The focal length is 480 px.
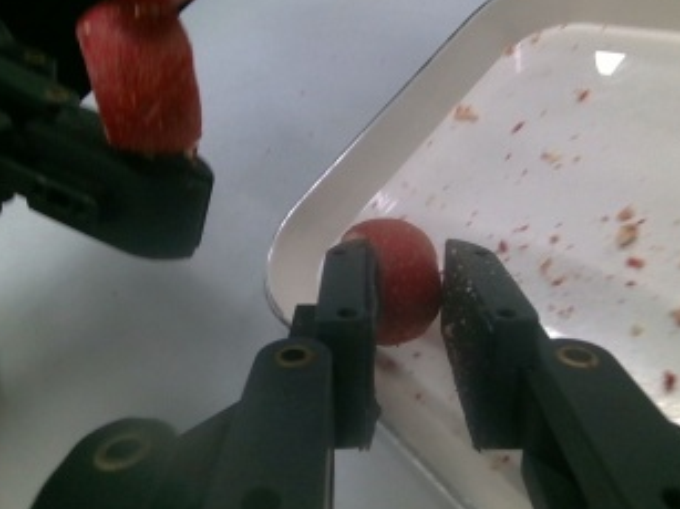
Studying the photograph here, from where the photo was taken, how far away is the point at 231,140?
0.797 ft

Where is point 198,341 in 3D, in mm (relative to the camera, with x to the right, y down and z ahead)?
(-50, 31, 174)

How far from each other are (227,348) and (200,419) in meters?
0.024

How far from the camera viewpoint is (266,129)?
0.761ft

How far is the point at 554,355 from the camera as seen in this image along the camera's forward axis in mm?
68

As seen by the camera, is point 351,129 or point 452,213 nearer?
point 452,213

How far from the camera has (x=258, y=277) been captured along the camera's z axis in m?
0.177

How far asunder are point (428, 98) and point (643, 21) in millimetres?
70

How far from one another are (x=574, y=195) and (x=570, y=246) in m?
0.016

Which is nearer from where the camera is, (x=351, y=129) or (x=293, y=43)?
(x=351, y=129)

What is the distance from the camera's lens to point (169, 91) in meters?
0.093

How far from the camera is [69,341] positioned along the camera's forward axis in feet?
0.711

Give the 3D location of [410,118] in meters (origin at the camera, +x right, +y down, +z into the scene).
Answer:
(0.025, -0.047, 0.165)

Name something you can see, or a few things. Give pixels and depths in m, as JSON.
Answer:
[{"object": "white tray", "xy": [559, 18], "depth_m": 0.164}]

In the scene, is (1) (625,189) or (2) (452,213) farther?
(2) (452,213)

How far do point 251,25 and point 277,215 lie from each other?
0.187m

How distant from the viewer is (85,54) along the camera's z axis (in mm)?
92

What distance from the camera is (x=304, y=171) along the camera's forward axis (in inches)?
7.82
